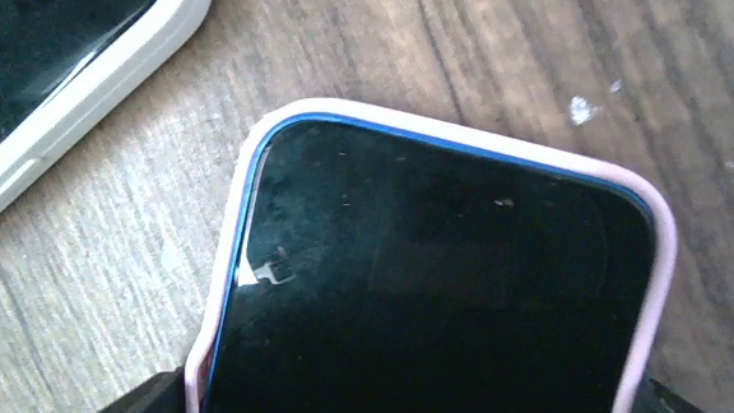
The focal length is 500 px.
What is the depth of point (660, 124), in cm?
9.3
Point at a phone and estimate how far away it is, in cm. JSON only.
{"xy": [422, 347], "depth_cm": 9.3}
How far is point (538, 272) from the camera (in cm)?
9.1
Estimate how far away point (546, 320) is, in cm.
9.1
